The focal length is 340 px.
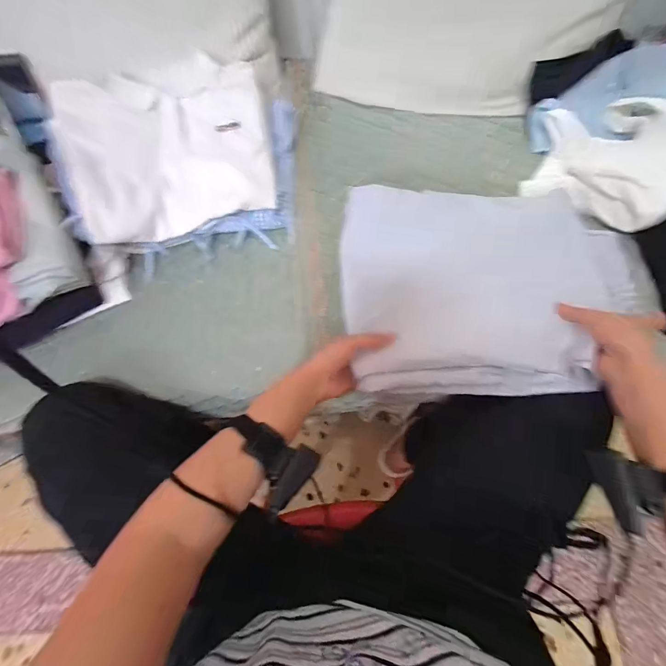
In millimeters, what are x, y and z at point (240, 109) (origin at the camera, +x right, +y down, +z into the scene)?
(-157, -380, 582)

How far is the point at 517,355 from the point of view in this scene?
0.439m

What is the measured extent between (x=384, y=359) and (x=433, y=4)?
2.365 feet

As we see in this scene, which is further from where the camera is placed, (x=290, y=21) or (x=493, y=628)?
(x=290, y=21)

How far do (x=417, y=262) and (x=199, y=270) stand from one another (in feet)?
1.133

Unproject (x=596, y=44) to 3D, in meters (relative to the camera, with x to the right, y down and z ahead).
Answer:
(0.461, -0.503, 0.599)

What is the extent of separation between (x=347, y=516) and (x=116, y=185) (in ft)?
2.100

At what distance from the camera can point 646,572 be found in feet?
1.137

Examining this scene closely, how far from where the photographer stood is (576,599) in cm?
38.2

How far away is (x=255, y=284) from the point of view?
0.550 m

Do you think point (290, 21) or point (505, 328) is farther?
point (290, 21)

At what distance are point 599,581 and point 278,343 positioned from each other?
47.6 centimetres

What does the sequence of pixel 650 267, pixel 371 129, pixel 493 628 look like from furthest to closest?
pixel 371 129 → pixel 650 267 → pixel 493 628

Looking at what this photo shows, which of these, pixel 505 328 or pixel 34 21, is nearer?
pixel 505 328

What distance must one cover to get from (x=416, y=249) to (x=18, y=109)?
83.1 cm

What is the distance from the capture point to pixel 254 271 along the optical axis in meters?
0.555

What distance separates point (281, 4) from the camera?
0.638 metres

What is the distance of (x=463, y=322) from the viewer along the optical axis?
0.459 meters

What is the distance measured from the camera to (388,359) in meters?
0.455

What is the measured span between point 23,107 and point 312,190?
618 mm

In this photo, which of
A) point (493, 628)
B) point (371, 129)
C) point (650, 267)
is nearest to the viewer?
point (493, 628)

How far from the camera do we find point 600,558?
384 millimetres

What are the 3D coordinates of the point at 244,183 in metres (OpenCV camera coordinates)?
(-0.145, -0.247, 0.565)
